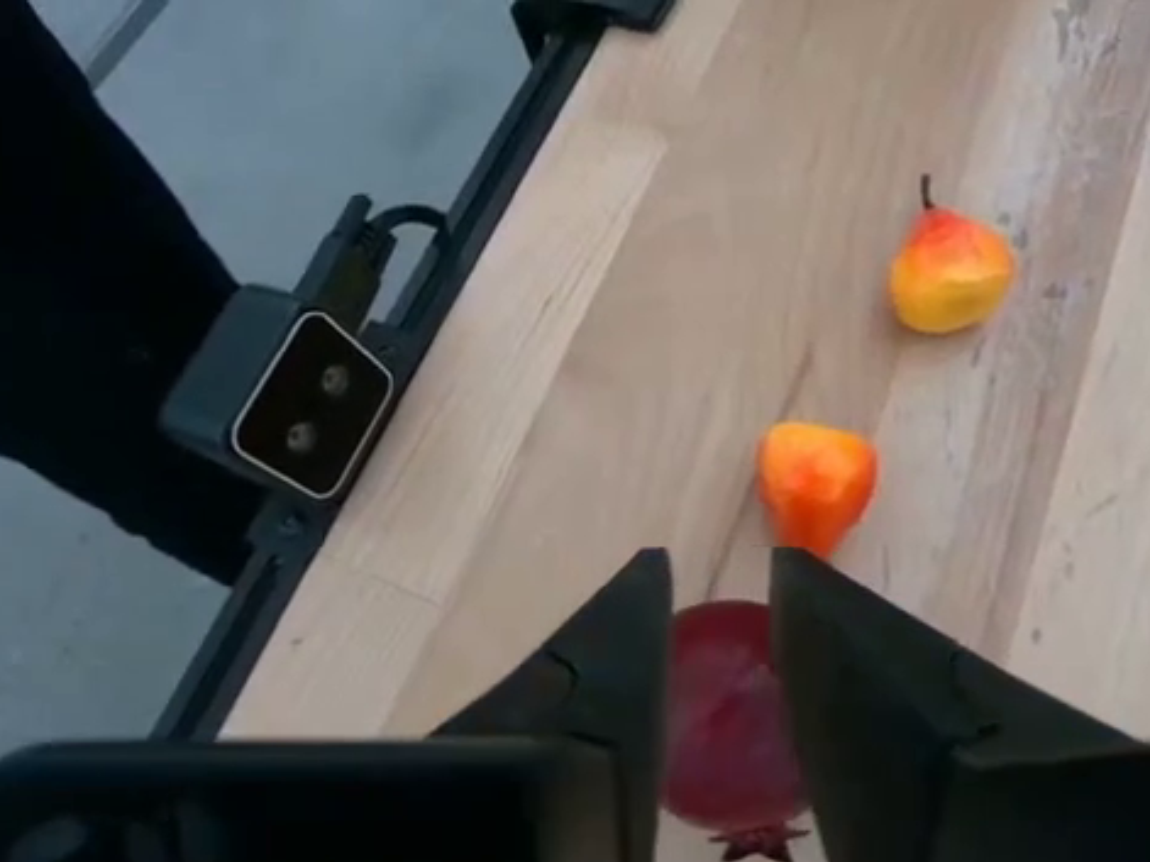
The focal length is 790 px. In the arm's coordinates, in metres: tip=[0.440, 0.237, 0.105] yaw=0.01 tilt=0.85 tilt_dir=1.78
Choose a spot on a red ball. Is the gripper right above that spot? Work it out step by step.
Red ball: pixel (728, 709)
Where the gripper would land: (753, 660)
Gap right in the image: about -0.005 m
Gap up in the image: about -0.009 m
Image right, in the arm's axes = (cos(yaw), sin(yaw)) = (cos(0.01), sin(0.01)) = (1.000, 0.010)
Image up, in the arm's axes = (-sin(yaw), cos(yaw)) = (-0.010, 1.000)
Move = gap right * image right + gap up * image up = -0.005 * (1.000, 0.010) + (-0.009) * (-0.010, 1.000) = (-0.005, -0.009) m
Goal = tip + move = (0.440, 0.237) + (-0.005, -0.009) = (0.435, 0.228) m
Distance to move = sqrt((-0.005)^2 + (-0.009)^2) = 0.010 m
Lined up (within 0.02 m)? 0.010 < 0.02, so yes
